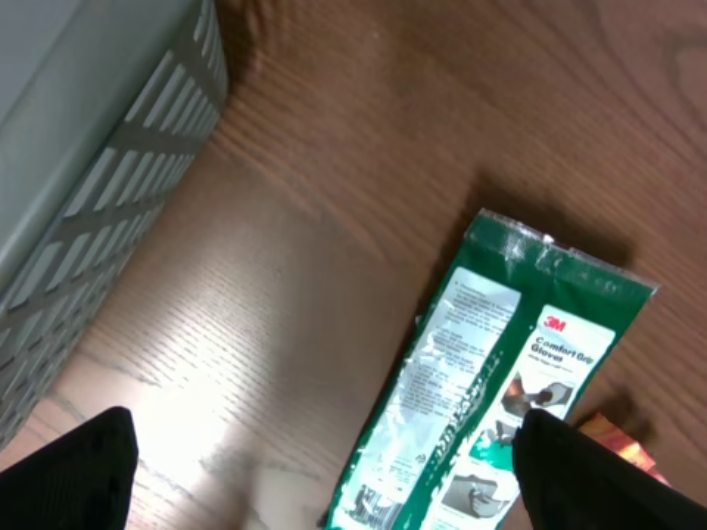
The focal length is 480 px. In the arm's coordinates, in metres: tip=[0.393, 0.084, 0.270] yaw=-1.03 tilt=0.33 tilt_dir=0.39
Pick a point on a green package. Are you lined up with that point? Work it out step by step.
Green package: at (535, 306)
Spot straight below the gripper: (303, 261)
Gap right in the picture: about 0.165 m
Gap up in the picture: about -0.028 m
Picture right, in the arm's axes = (cos(yaw), sin(yaw)) = (cos(-1.03), sin(-1.03)) = (0.515, -0.857)
Picture up, in the arm's axes = (-sin(yaw), cos(yaw)) = (0.857, 0.515)
Move = gap right * picture right + gap up * picture up = 0.165 * (0.515, -0.857) + (-0.028) * (0.857, 0.515) = (0.061, -0.156) m
New position = tip + move = (0.393, 0.084) + (0.061, -0.156) = (0.454, -0.072) m
Length of the move = sqrt(0.061^2 + (-0.156)^2) = 0.168 m
Lined up (within 0.02 m)? 0.168 >= 0.02, so no
